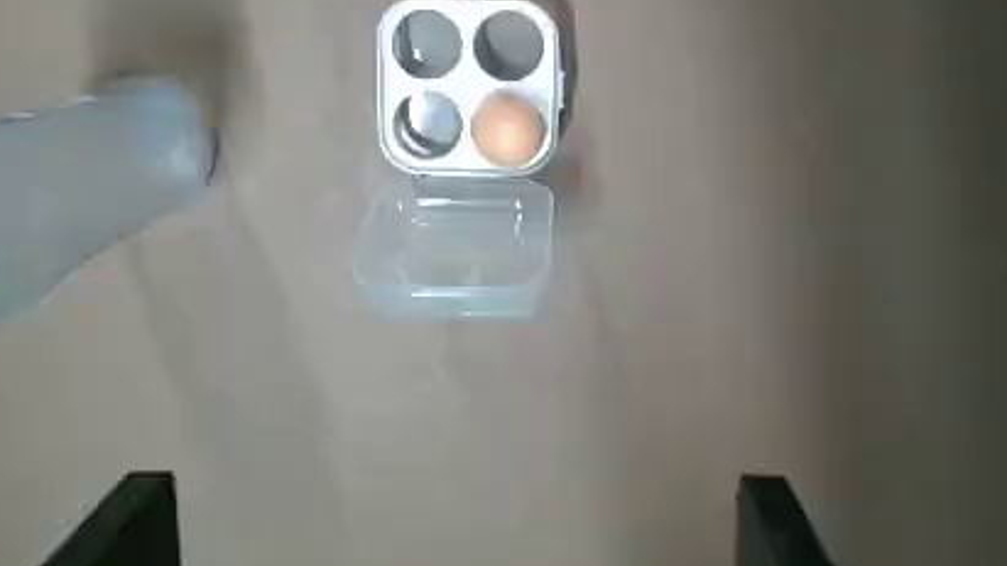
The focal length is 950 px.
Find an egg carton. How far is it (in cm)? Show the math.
Location: (452, 50)
Edge pixels: (378, 82), (562, 88)
Apparent size = √((562 − 378)² + (88 − 82)²) = 184 px
Real size ≈ 10.7 cm
Distance from the camera = focal length × real size ÷ apparent size = 950 × 10.7 ÷ 184 = 55.2 cm
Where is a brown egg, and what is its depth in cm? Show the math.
Location: (505, 123)
Edge pixels: (491, 163), (523, 99)
Apparent size = √((523 − 491)² + (163 − 99)²) = 72 px
Real size ≈ 4.0 cm
Distance from the camera = focal length × real size ÷ apparent size = 950 × 4.0 ÷ 72 = 52.8 cm
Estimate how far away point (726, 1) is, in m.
0.557
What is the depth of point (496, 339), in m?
0.608
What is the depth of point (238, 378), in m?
0.625
